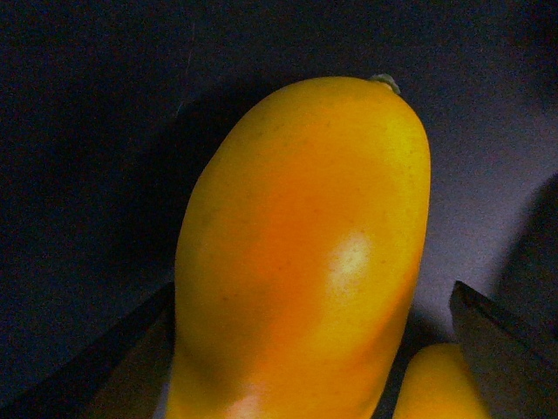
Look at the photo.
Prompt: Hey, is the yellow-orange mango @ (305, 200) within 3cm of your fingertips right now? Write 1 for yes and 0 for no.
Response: 0

